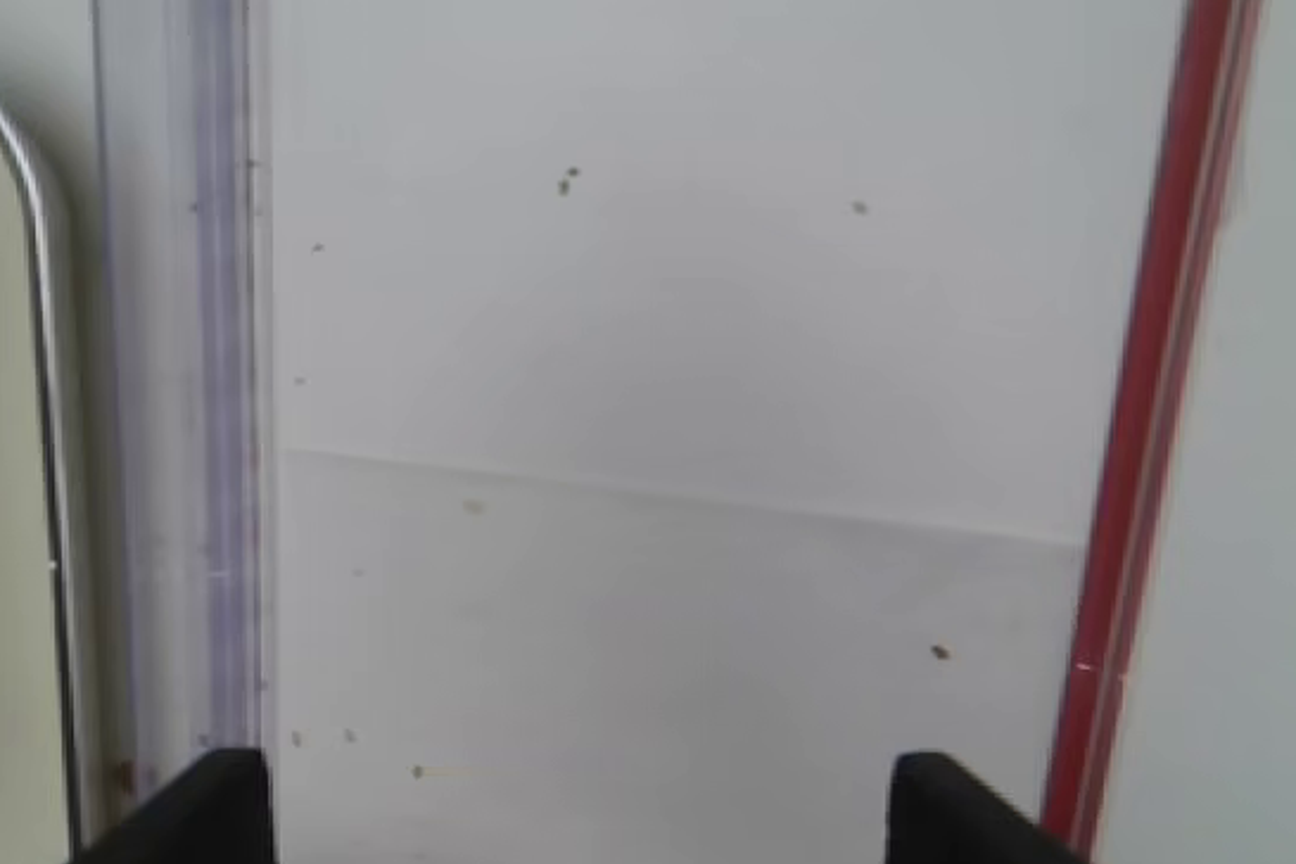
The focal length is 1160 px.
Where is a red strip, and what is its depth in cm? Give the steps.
Location: (1133, 461)
Edges: (1112, 412), (1178, 424)
Span in pixels = sqrt((1178 - 1112)**2 + (424 - 412)**2) = 67 px
Physical span ~ 1.1 cm
Depth = focal length * physical span / span in pixels = 1160 * 1.1 / 67 = 19.0 cm
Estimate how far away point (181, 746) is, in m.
0.24
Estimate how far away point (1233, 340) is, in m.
0.20
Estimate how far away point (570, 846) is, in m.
0.24
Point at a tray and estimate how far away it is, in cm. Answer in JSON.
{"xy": [46, 347], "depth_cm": 21.4}
